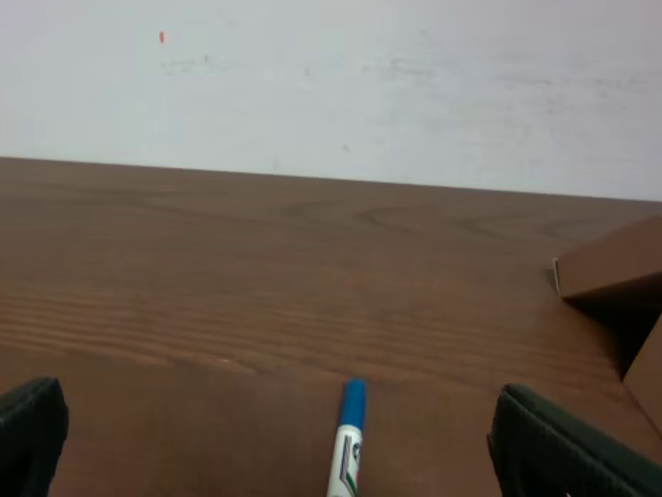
Would the centre of the photo get closer to the box @ <625, 264> if the box @ <625, 264> were nudged slightly rightward?
Options: no | yes
no
To close up the packing gap between the gripper and the blue cap @ <353, 389>, which direction should the blue cap @ <353, 389> be pushed, as seen from the camera, left or right?
Options: right | left
left
